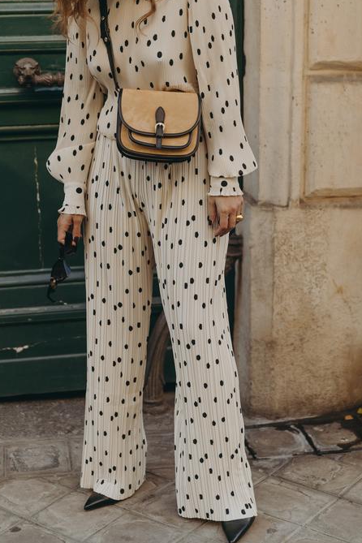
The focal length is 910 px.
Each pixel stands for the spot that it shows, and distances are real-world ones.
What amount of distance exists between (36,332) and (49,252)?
0.35 meters

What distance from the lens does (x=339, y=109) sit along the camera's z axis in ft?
11.4

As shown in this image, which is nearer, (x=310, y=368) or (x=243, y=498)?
(x=243, y=498)

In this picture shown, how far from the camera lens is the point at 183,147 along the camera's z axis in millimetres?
2597

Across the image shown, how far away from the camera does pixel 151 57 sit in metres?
2.61

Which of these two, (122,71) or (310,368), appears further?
(310,368)

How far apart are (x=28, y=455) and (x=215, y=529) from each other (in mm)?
898

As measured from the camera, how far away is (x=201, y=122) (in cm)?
272

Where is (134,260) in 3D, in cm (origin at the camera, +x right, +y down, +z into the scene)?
(-15, -4, 292)

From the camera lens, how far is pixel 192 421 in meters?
2.87

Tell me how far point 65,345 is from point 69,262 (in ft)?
1.21

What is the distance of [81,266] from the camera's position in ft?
12.8

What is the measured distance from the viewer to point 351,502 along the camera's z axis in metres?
3.09

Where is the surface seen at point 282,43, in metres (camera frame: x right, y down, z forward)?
(0.38, -0.85, 3.38)

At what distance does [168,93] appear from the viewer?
8.56ft

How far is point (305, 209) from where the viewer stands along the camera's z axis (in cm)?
355

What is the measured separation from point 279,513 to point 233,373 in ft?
1.75

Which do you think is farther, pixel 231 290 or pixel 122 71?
pixel 231 290

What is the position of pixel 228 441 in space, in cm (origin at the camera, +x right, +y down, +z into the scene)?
(15, 54, 287)

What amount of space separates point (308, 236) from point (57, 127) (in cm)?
112

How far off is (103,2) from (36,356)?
1.75 m
